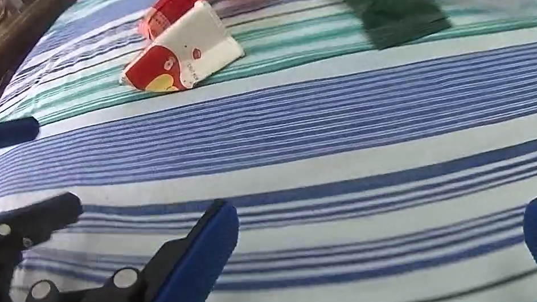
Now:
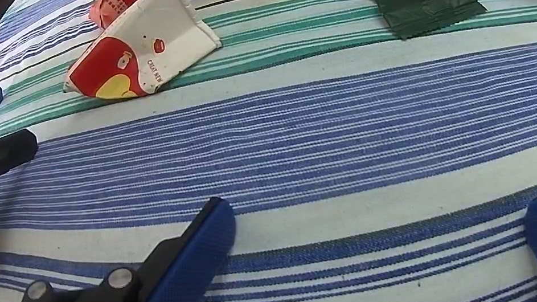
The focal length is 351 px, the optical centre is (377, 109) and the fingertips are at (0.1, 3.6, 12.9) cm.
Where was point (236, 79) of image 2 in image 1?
[255, 78]
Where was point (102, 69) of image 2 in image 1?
[151, 70]
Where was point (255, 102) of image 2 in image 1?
[267, 94]
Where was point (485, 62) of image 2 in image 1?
[444, 65]
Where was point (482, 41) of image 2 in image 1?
[445, 49]
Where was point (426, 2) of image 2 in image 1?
[401, 20]
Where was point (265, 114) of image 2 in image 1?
[273, 102]
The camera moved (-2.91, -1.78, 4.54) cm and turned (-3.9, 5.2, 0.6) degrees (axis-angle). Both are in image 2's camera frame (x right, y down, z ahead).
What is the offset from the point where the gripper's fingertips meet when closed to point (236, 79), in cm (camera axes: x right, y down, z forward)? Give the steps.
Same point in image 1: (255, 78)
Lens distortion: small
Corrected for the turn = (255, 78) rotated by (3.9, -5.2, -0.6) degrees = (216, 54)
Parallax in y = 54 − 79 = -25 px
Pixels from centre = 54 − 109 = -55 px
Depth = (focal length × move down − pixels from centre × move ahead) / parallax = (351 × (-1.78) − (-55) × 4.54) / (-25) = (-624.78 − (-249.7)) / (-25) = -375.08 / (-25) = 15.0 cm
Right of the camera ≈ -6.4 cm
Down from the camera ≈ -1.4 cm
Offset = (right, down, depth) − fingertips = (-6.4, -1.4, 15.0) − (0.1, 3.6, 12.9) = (-6.5, -5.0, 2.1) cm
Between the fingers? no
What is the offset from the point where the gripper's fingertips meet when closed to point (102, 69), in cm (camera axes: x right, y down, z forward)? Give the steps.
Same point in image 1: (151, 70)
Lens distortion: large, but it has little effect on this depth
Corrected for the turn = (151, 70) rotated by (3.9, -5.2, -0.6) degrees = (100, 45)
Parallax in y = 45 − 69 = -24 px
Pixels from centre = 45 − 109 = -64 px
Depth = (focal length × move down − pixels from centre × move ahead) / parallax = (351 × (-1.78) − (-64) × 4.54) / (-24) = (-624.78 − (-290.56)) / (-24) = -334.22 / (-24) = 13.9 cm
Right of the camera ≈ -14.2 cm
Down from the camera ≈ -2.0 cm
Offset = (right, down, depth) − fingertips = (-14.2, -2.0, 13.9) − (0.1, 3.6, 12.9) = (-14.3, -5.6, 1.0) cm
Between the fingers? no
